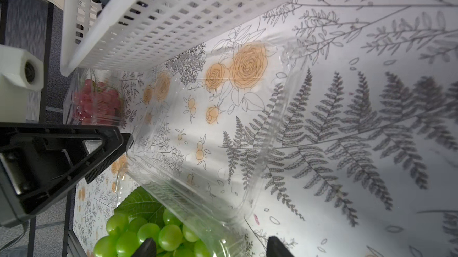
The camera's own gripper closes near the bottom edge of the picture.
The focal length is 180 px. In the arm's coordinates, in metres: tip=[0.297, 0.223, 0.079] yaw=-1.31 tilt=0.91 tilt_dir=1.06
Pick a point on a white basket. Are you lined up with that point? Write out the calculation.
White basket: at (149, 24)
Going straight down, the gripper lands at: (266, 220)
Gap right in the image ≈ -0.064 m
Gap up in the image ≈ 0.155 m
Image right, in the arm's axes = (cos(yaw), sin(yaw)) = (cos(-1.31), sin(-1.31)) = (0.258, -0.966)
Image up, in the arm's axes = (-sin(yaw), cos(yaw)) = (0.966, 0.258)
Move = gap right × image right + gap up × image up = -0.064 × (0.258, -0.966) + 0.155 × (0.966, 0.258) = (0.133, 0.102) m
Goal = tip + move = (0.297, 0.223) + (0.133, 0.102) = (0.430, 0.325) m
Distance to move = √(0.133² + 0.102²) = 0.168 m
Lined up (within 0.02 m)? 0.168 ≥ 0.02, so no
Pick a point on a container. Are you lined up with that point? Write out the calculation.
Container: at (177, 165)
Going straight down, the gripper lands at: (266, 220)
Gap right in the image ≈ -0.116 m
Gap up in the image ≈ 0.042 m
Image right, in the arm's axes = (cos(yaw), sin(yaw)) = (cos(-1.31), sin(-1.31)) = (0.258, -0.966)
Image up, in the arm's axes = (-sin(yaw), cos(yaw)) = (0.966, 0.258)
Move = gap right × image right + gap up × image up = -0.116 × (0.258, -0.966) + 0.042 × (0.966, 0.258) = (0.011, 0.123) m
Goal = tip + move = (0.297, 0.223) + (0.011, 0.123) = (0.308, 0.346) m
Distance to move = √(0.011² + 0.123²) = 0.123 m
Lined up (within 0.02 m)? 0.123 ≥ 0.02, so no
